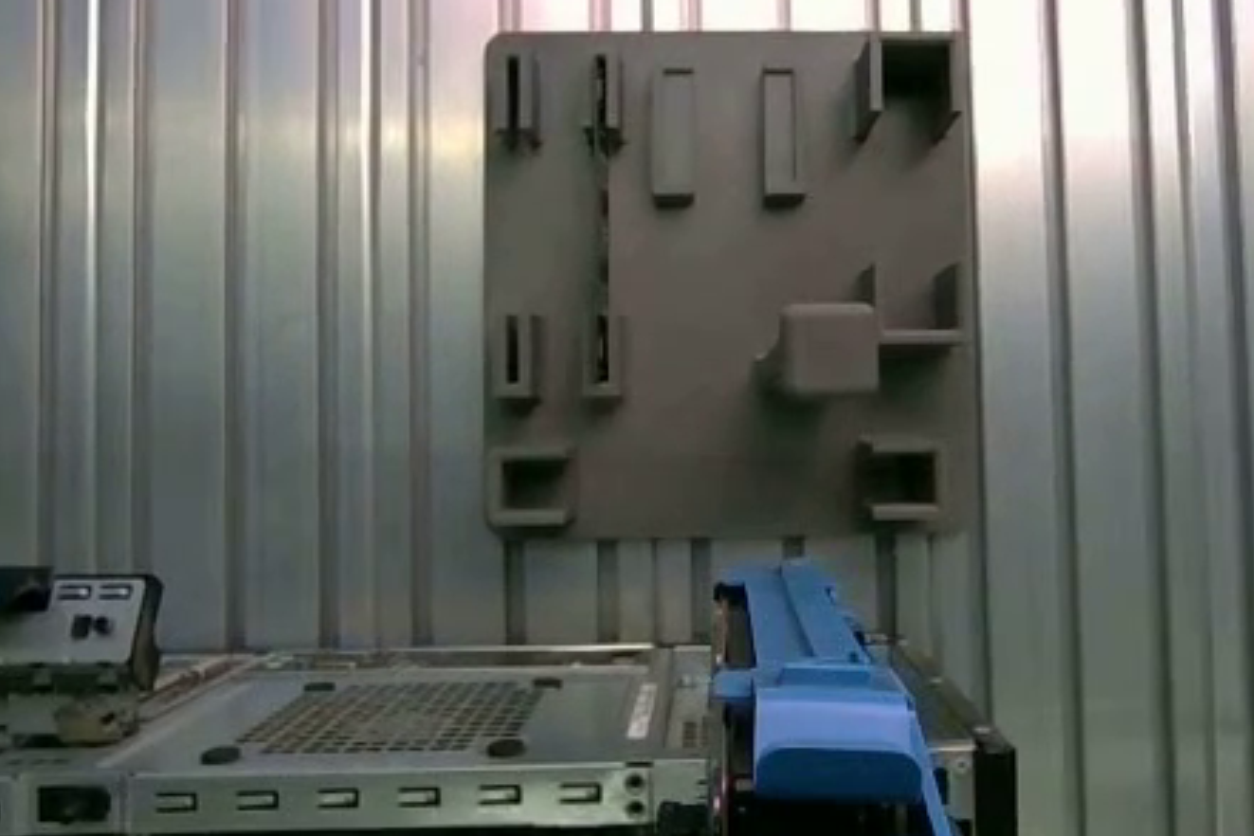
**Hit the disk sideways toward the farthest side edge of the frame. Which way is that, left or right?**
left

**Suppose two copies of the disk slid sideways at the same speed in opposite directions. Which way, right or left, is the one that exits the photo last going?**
left

